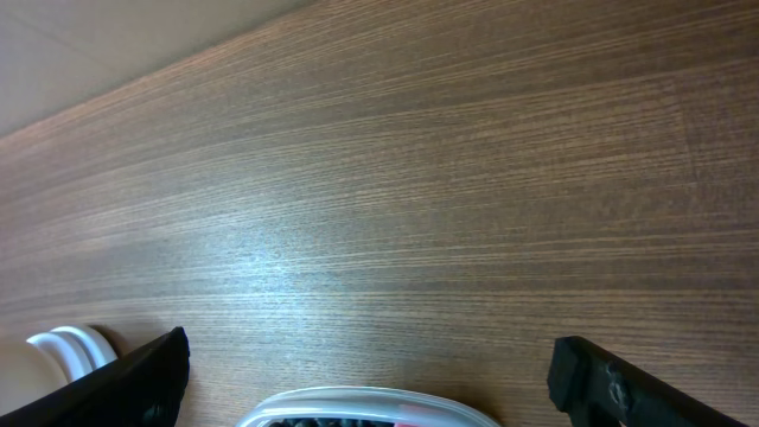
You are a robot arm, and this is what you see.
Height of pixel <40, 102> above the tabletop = 0.016 m
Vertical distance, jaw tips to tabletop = 0.155 m
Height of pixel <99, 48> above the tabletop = 0.042 m
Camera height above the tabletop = 0.246 m
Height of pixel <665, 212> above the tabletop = 0.000 m
